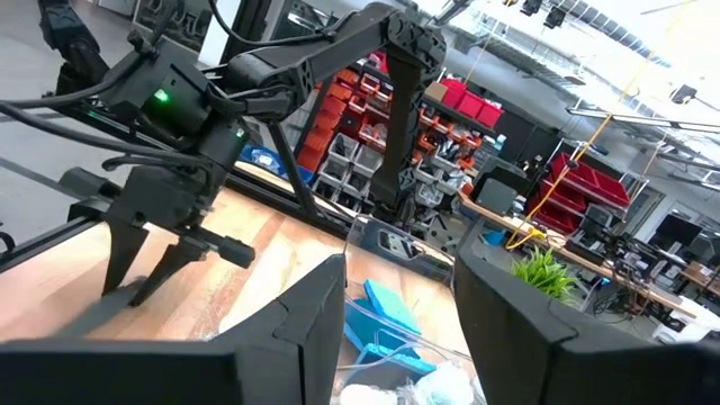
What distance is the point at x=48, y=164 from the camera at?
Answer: ~186.7 cm
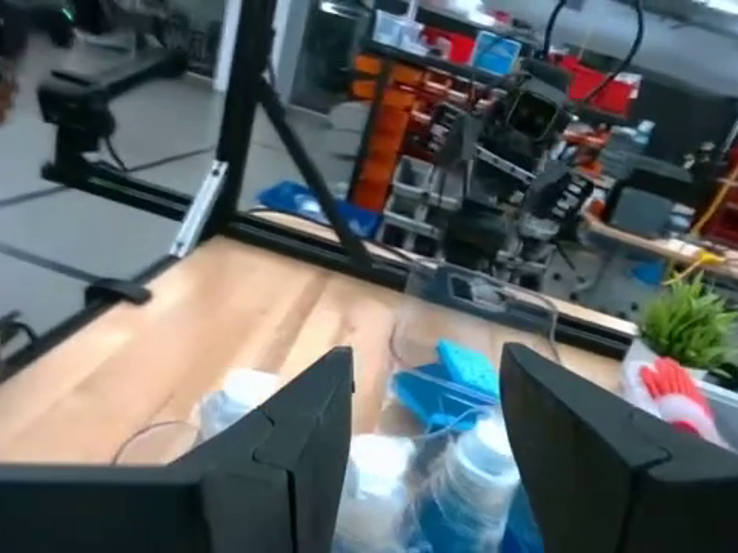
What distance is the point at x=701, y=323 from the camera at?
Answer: ~57.6 cm
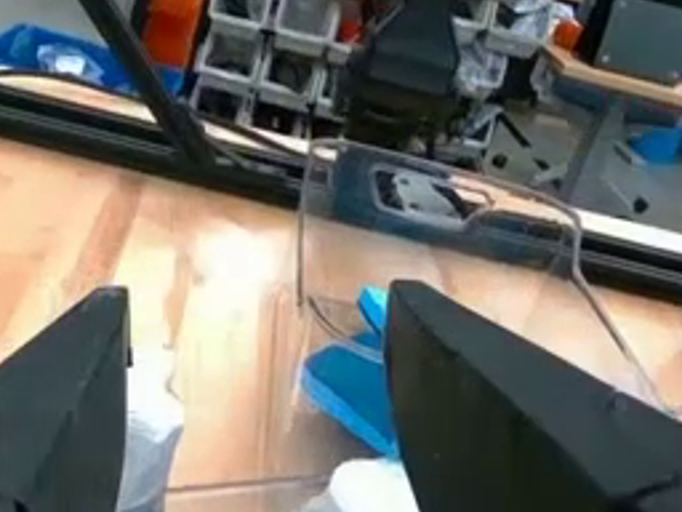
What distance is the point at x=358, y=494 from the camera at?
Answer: ~16.6 cm
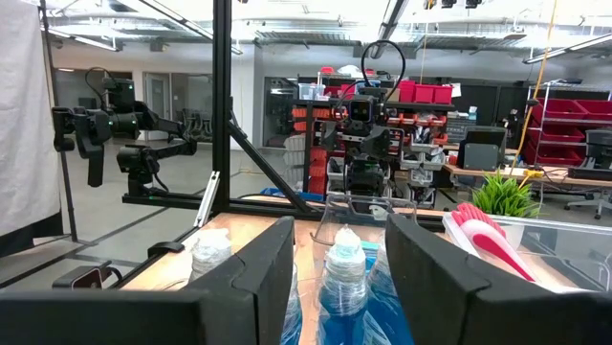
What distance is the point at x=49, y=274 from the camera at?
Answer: ~191.4 cm
